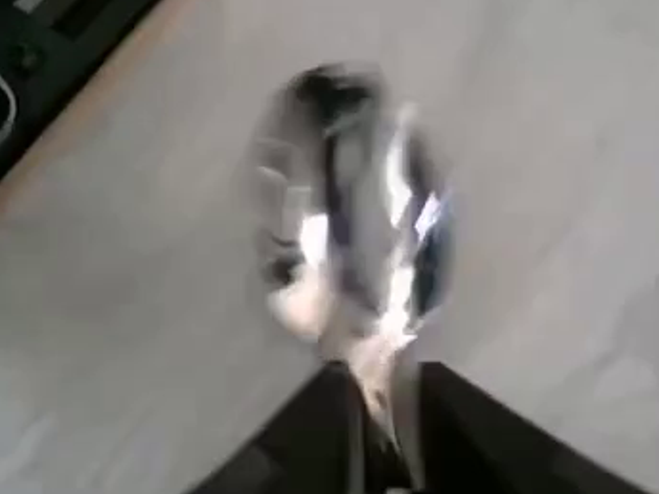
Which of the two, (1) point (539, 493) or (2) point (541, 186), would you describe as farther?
(2) point (541, 186)

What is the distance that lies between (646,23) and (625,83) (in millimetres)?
14

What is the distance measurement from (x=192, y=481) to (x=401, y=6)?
8.6 centimetres

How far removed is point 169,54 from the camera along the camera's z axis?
107mm

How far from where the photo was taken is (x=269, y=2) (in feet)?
0.36

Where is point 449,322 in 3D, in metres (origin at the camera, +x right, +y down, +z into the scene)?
(0.018, 0.012, 0.096)

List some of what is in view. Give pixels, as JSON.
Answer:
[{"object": "shiny bowl", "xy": [347, 205]}]

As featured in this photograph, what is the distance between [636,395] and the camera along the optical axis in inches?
3.86

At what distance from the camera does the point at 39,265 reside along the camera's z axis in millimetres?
95

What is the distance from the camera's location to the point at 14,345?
92mm

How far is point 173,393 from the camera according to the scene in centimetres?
9.1

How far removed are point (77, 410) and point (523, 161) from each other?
0.264 ft

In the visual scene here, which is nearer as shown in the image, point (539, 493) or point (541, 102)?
point (539, 493)

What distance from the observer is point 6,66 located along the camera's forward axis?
0.344ft

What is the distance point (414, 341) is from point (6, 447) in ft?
0.20

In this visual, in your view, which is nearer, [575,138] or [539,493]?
[539,493]

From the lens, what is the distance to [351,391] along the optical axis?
0.09 metres

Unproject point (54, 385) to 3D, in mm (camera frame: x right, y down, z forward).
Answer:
(-41, 21, 90)
